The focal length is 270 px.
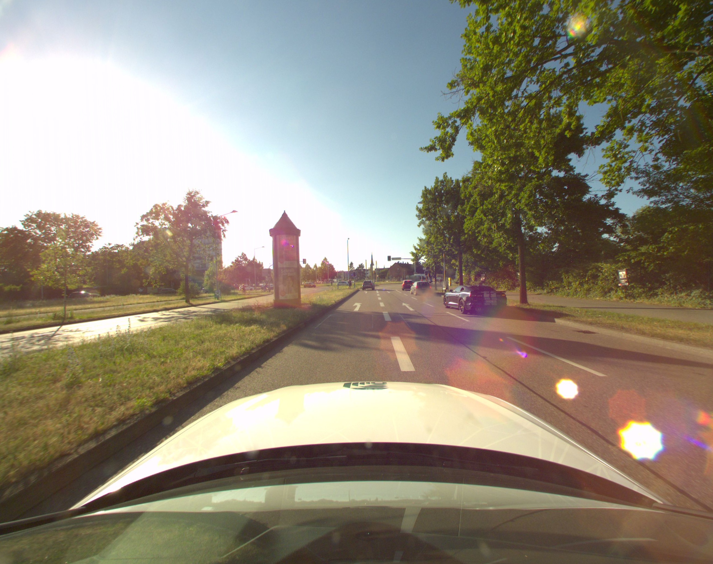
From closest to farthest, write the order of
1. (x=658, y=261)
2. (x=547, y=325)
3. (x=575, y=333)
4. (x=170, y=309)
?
(x=575, y=333), (x=547, y=325), (x=658, y=261), (x=170, y=309)

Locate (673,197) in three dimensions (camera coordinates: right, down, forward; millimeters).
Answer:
(12918, -3383, 11057)

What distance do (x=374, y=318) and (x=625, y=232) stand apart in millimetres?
15691

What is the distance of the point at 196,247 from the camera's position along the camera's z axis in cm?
2779

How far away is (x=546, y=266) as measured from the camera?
826 inches

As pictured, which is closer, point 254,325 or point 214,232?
point 254,325

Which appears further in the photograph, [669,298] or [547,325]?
[669,298]

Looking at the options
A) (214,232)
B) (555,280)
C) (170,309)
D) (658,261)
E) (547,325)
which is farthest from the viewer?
(214,232)

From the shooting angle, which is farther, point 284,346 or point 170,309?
point 170,309

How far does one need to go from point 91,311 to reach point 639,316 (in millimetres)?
31352

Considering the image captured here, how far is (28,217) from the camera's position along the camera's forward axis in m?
57.5

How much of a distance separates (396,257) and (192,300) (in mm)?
33227

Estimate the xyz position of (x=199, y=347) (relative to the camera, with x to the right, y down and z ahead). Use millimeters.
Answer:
(-3354, 1376, 5525)

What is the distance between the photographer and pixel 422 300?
20.4 meters

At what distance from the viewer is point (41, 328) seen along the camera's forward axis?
520 inches

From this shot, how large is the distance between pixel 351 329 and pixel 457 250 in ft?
59.7

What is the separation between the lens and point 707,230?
11.7 metres

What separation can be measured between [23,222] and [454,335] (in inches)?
3568

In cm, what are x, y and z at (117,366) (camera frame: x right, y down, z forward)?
(-389, 135, 425)

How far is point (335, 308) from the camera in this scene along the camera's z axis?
15.3 meters

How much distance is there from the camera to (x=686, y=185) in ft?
32.3

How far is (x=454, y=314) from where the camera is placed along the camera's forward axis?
39.2ft

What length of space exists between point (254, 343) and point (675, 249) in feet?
63.6
